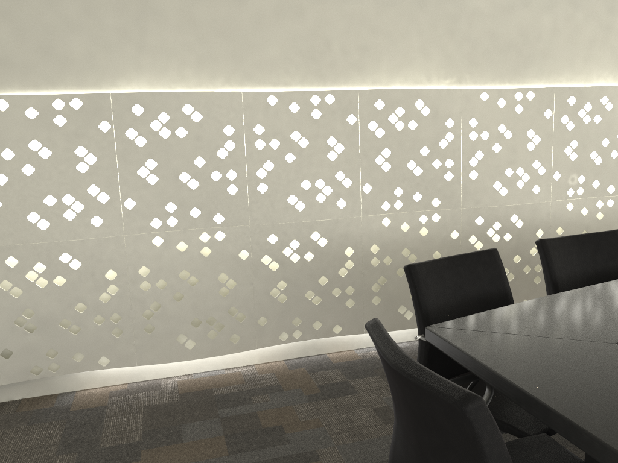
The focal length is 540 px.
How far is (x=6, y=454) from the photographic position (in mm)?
2090

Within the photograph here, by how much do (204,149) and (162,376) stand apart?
117cm

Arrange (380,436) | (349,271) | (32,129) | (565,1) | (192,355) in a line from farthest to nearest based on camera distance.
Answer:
(565,1), (349,271), (192,355), (32,129), (380,436)

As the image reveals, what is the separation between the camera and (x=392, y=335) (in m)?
3.05

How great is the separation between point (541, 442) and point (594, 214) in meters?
2.34

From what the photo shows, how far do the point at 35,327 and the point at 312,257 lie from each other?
139cm

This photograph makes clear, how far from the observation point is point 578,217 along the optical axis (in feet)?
10.6

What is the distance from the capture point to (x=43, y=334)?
8.16ft

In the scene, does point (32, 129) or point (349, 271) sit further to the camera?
point (349, 271)

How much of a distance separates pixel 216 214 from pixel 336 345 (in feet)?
3.22

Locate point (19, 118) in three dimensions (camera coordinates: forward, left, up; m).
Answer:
(2.34, 1.27, 0.49)

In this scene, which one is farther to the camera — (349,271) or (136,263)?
(349,271)

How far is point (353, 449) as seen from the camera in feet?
6.64

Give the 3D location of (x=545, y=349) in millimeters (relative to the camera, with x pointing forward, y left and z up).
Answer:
(1235, -547, -274)

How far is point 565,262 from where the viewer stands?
2.04 m

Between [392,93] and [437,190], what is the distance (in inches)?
23.1

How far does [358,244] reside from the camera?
2.85m

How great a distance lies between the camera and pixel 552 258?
2.01 m

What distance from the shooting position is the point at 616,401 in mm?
985

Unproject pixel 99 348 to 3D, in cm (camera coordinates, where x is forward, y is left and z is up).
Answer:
(257, 101, -56)

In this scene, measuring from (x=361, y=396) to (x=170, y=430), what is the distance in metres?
0.85

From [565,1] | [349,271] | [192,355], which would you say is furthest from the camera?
[565,1]

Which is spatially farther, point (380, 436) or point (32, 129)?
point (32, 129)
